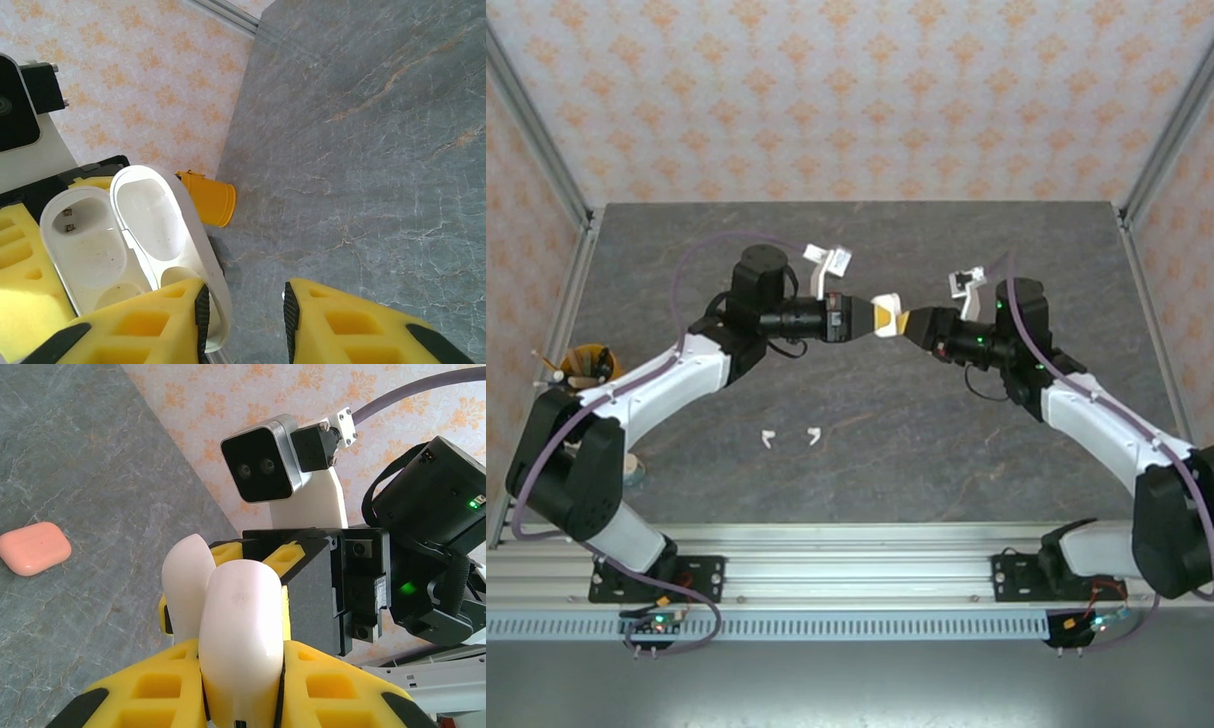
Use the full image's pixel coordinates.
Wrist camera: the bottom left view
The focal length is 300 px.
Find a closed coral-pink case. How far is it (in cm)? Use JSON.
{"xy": [34, 548], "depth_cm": 27.9}
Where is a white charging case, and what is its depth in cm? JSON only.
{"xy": [239, 607], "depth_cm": 6.9}
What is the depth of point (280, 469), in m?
0.161
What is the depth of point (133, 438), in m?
0.509
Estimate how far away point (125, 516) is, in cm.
41.5
